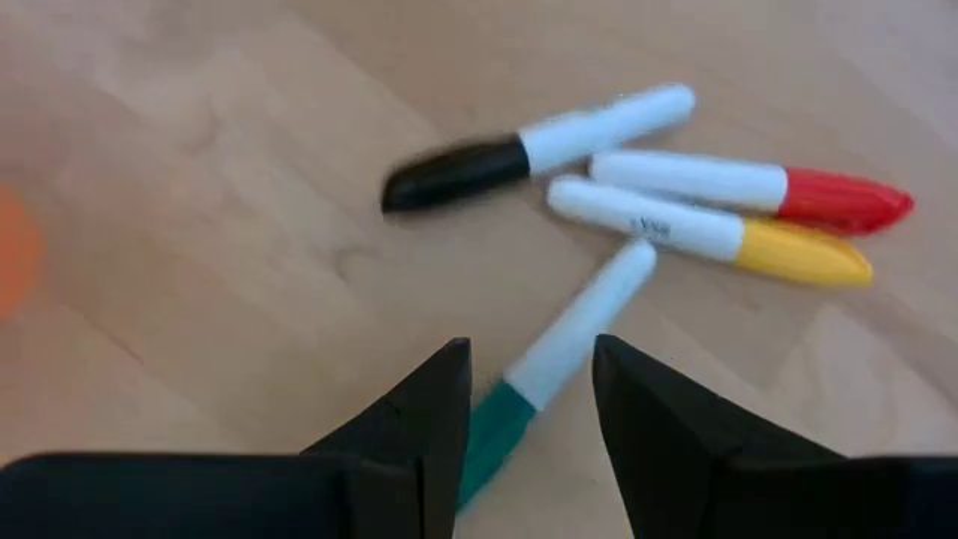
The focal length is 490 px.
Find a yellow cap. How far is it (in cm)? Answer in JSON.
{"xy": [789, 252], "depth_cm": 12.5}
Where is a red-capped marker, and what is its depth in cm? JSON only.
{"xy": [840, 202], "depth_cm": 12.8}
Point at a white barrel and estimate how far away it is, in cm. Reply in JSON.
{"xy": [563, 139], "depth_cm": 12.5}
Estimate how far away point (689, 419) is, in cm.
6.7
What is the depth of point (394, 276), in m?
0.127
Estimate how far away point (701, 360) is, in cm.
13.2
